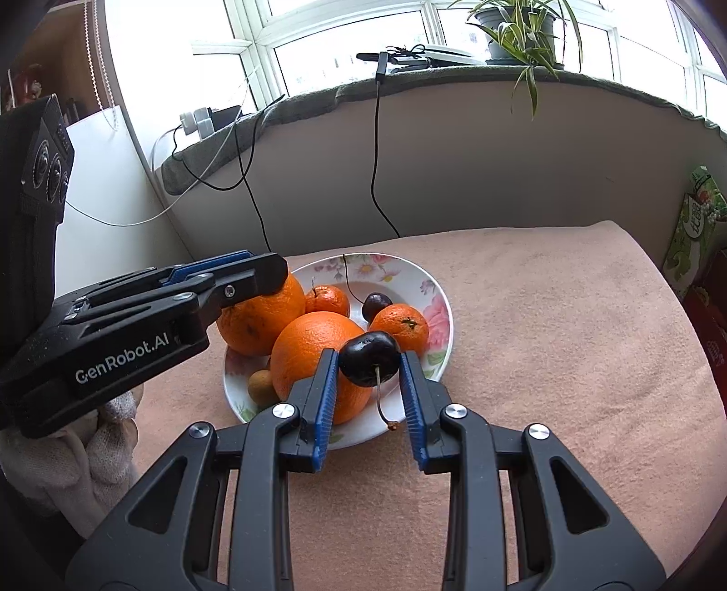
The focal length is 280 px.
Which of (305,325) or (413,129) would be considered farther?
(413,129)

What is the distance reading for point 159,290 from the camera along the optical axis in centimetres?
7.9

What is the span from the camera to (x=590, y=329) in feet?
0.546

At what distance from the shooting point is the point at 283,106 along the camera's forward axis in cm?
35.2

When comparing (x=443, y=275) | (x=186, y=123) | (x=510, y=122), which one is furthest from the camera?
(x=186, y=123)

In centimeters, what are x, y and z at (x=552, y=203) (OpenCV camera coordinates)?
(31.5, -14.1, 38.1)

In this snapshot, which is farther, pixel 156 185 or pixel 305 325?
pixel 156 185

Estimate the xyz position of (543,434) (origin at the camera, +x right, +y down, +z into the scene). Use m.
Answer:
(0.052, 0.043, 0.061)

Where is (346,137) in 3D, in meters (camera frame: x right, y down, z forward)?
(-0.029, -0.222, 0.374)

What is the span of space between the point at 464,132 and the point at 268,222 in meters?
0.368

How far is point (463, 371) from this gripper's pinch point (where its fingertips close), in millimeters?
86

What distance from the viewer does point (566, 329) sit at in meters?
0.175

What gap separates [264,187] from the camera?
0.441 meters

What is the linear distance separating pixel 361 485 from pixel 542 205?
1.531ft

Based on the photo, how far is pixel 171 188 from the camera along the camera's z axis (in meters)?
0.461

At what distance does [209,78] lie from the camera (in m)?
0.646

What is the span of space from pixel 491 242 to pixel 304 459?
0.278m

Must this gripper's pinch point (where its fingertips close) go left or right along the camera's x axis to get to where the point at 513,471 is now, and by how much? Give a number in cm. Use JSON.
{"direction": "right", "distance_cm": 4.3}

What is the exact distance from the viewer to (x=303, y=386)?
9.3 cm

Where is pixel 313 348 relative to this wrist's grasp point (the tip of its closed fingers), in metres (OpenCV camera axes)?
(-0.028, -0.006, 0.010)

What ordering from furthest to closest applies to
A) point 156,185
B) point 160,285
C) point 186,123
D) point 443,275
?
point 156,185
point 186,123
point 443,275
point 160,285

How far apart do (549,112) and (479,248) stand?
27.1cm

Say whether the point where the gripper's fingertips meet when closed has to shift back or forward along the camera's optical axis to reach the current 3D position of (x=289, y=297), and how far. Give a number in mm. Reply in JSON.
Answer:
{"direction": "forward", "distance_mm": 63}

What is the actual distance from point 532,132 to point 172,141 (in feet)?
2.427

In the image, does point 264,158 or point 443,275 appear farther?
point 264,158

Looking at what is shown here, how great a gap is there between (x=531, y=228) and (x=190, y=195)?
1.973 ft

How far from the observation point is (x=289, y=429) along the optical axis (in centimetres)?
7.3
